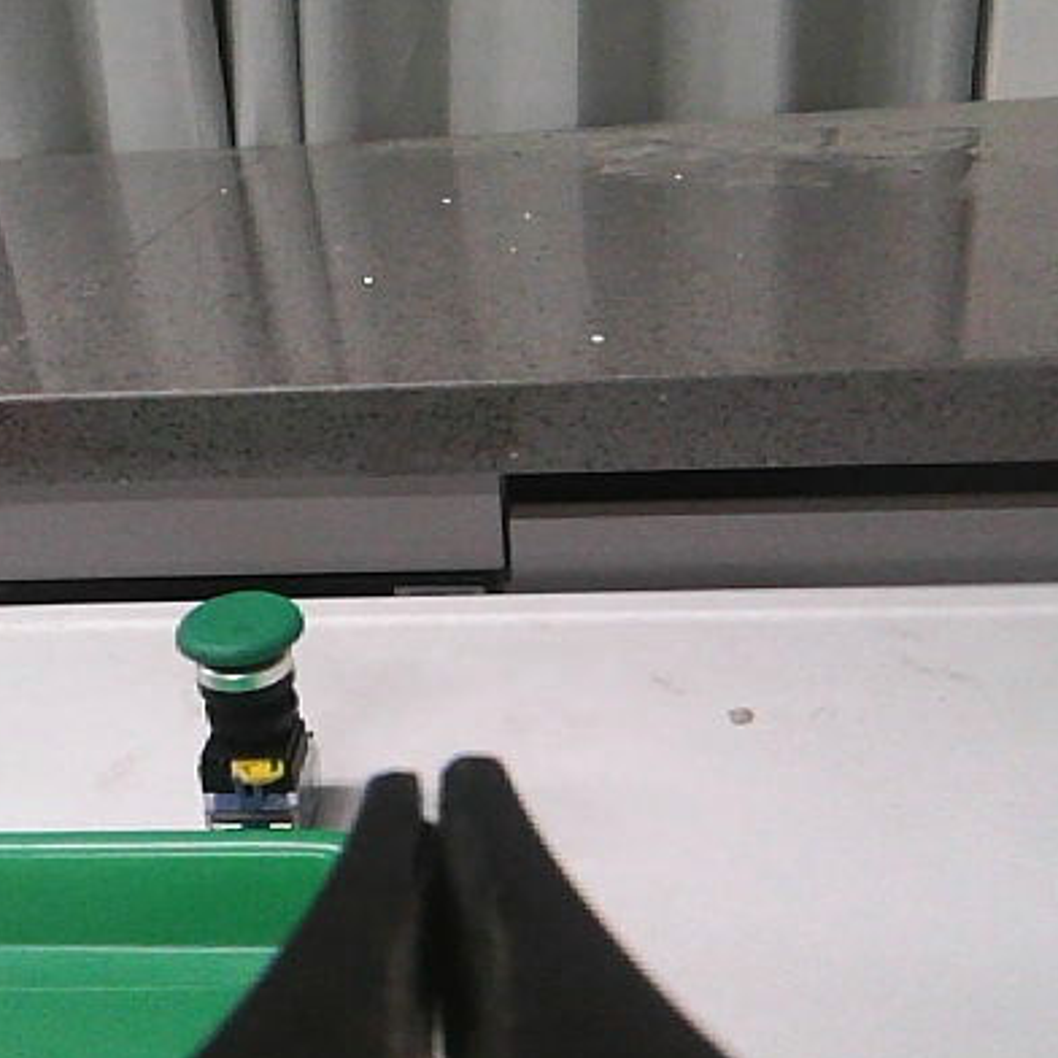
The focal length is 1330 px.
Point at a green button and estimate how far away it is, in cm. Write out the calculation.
Position in the image: (236, 630)
Endpoints: (179, 630), (300, 630)
Apparent size = 300 - 179 = 121 px
True size ≈ 3.6 cm
Depth = focal length · true size / apparent size = 1330 · 3.6 / 121 = 39.6 cm
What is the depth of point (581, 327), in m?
0.57
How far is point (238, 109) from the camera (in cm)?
100.9
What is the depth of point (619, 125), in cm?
98.3
